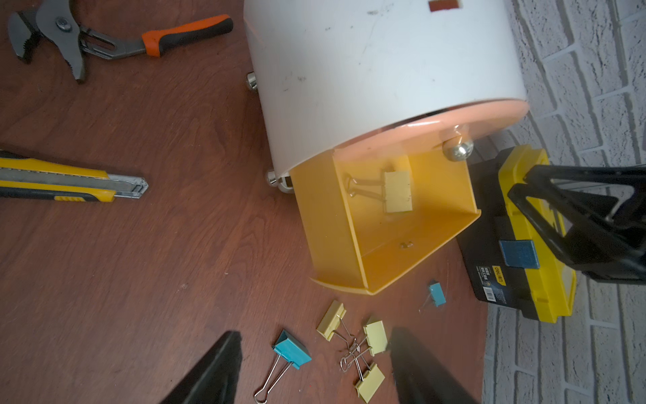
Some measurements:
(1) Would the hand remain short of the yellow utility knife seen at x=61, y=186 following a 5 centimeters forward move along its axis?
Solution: Yes
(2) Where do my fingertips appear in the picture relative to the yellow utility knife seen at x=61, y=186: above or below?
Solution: Below
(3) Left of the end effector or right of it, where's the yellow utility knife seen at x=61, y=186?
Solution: Left
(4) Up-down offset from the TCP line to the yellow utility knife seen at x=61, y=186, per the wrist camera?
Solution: Up by 1.5 centimeters
